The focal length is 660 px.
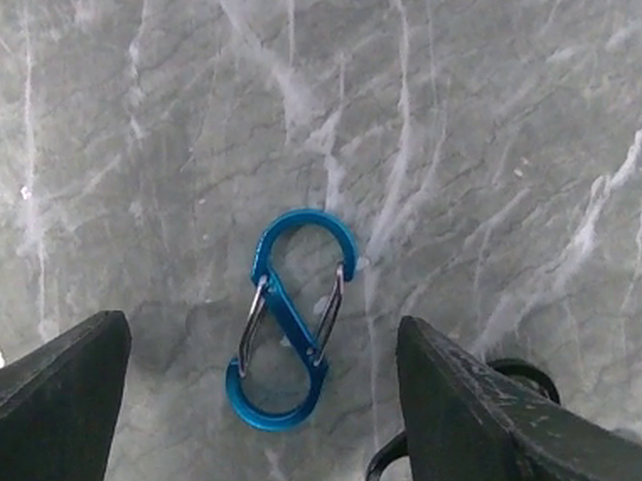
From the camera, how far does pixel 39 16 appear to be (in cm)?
14.5

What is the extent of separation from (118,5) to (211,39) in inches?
0.87

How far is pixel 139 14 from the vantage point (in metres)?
0.145

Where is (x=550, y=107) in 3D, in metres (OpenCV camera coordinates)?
(0.050, -0.029, 0.148)

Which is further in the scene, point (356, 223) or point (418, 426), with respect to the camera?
point (356, 223)

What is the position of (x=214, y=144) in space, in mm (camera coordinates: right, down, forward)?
(-24, -22, 149)

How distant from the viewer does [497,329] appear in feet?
0.505

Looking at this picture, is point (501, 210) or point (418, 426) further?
point (501, 210)

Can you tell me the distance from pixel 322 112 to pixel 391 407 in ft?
0.231

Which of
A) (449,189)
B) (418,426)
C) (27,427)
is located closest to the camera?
(27,427)

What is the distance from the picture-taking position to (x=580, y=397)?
0.156 metres

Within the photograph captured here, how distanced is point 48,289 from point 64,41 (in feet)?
0.187

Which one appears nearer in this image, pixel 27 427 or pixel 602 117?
pixel 27 427

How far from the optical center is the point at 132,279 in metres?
0.152

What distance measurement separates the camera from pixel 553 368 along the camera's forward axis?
155mm

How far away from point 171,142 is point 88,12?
3.4cm

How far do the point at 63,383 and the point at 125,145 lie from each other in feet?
0.196

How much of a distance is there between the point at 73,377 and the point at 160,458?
0.052 m

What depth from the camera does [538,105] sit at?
148 millimetres

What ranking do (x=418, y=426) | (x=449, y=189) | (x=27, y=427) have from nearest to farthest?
(x=27, y=427) → (x=418, y=426) → (x=449, y=189)

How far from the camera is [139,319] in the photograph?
154mm

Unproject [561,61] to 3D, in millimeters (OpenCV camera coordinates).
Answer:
(52, -39, 147)

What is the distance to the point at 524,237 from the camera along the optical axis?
15.1 cm
